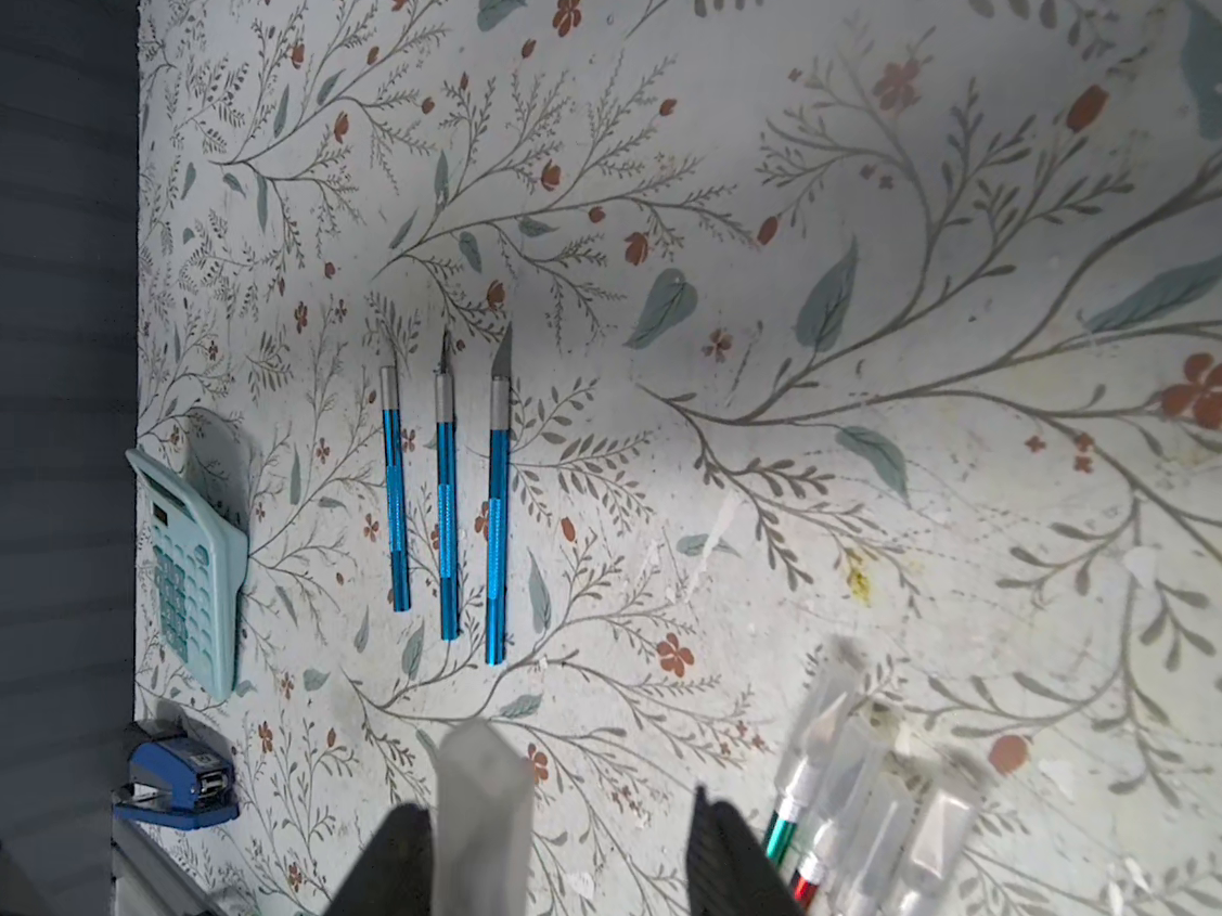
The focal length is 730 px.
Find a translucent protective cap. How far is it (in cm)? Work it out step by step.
Position in the image: (838, 685)
Edges: (778, 816), (848, 660)
Span in pixels = √((848 - 778)² + (816 - 660)²) = 171 px
Physical span ≈ 5.1 cm
Depth = focal length · physical span / span in pixels = 730 · 5.1 / 171 = 21.8 cm
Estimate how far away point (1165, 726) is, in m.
0.166
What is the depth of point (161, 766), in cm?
51.2
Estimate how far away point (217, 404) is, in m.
0.520
